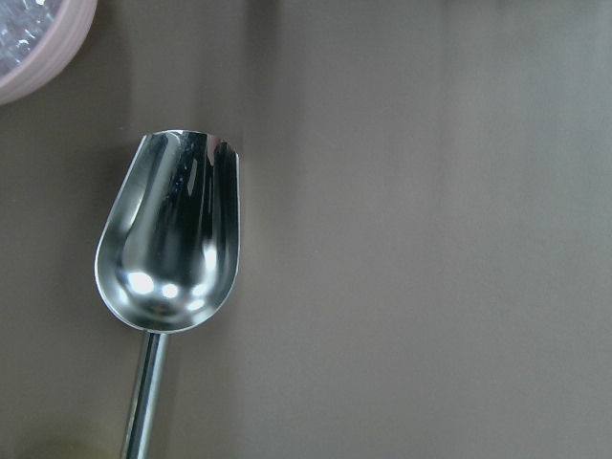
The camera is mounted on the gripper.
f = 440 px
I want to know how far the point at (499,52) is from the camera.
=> 0.343 meters
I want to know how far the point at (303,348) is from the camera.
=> 0.359 meters
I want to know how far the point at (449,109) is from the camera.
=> 0.346 meters
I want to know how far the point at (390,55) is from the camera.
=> 0.340 meters
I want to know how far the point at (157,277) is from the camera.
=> 0.305 meters
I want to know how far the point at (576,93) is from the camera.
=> 0.348 meters
